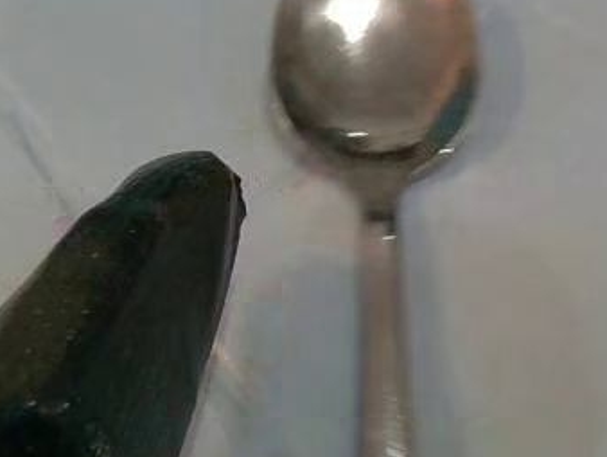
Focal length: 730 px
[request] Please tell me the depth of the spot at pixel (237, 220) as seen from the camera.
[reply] approximately 10.8 cm
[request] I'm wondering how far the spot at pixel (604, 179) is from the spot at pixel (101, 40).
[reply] approximately 11.1 cm
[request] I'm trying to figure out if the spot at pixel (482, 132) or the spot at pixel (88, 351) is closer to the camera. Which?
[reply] the spot at pixel (88, 351)
